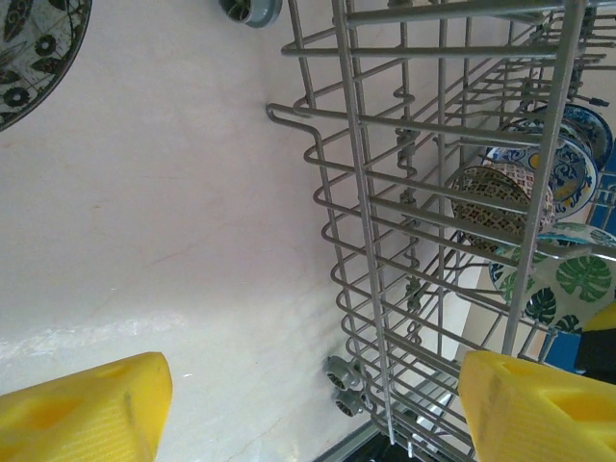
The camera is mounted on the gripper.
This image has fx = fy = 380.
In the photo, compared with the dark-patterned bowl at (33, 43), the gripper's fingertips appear lower.
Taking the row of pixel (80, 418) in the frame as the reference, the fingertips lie above it.
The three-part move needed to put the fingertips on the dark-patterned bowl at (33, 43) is 8 centimetres left, 7 centimetres up and 6 centimetres forward.
